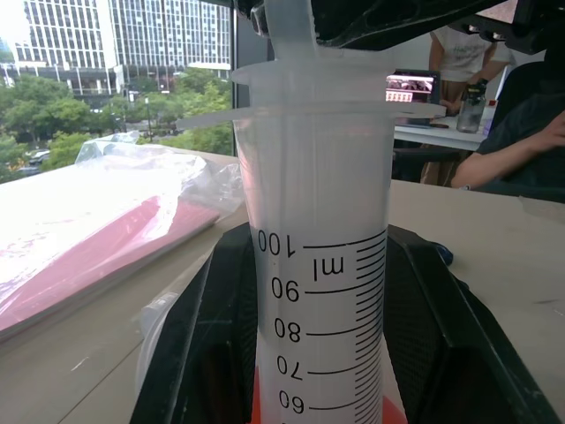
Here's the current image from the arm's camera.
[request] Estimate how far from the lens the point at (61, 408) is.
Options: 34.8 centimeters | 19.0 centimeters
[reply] 19.0 centimeters
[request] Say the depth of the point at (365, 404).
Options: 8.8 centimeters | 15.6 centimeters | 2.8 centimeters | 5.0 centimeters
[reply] 8.8 centimeters
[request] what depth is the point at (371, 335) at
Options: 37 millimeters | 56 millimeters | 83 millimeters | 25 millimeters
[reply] 83 millimeters
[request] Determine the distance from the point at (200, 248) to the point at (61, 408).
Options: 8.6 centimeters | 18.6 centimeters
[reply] 18.6 centimeters
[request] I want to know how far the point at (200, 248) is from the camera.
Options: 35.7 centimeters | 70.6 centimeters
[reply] 35.7 centimeters
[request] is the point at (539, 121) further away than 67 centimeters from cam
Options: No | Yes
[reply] Yes
